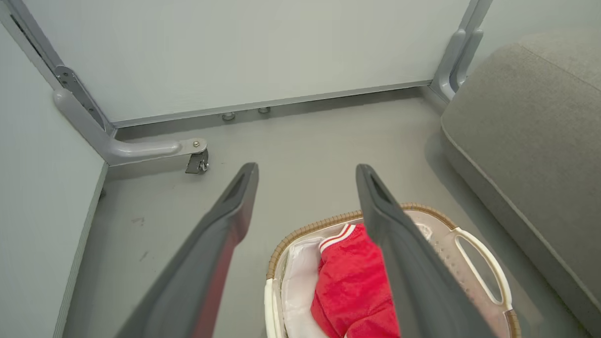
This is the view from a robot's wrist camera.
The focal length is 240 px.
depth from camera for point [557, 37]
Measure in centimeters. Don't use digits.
thirty-eight centimetres
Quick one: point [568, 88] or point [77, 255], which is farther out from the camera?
point [77, 255]
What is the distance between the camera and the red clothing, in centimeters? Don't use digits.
thirty-four centimetres
